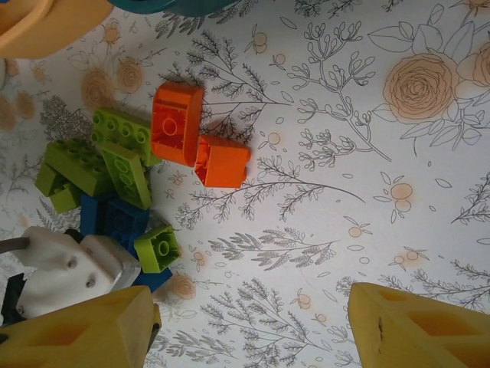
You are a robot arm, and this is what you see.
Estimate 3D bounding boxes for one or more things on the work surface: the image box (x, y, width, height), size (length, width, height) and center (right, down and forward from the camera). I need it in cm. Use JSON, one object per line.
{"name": "orange toy block", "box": [194, 135, 57, 53], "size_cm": [4.3, 3.4, 3.2], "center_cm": [-1.9, -1.8, 22.4]}
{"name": "orange toy block", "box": [152, 82, 52, 85], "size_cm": [5.9, 3.5, 2.4], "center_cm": [-5.2, -4.7, 23.5]}

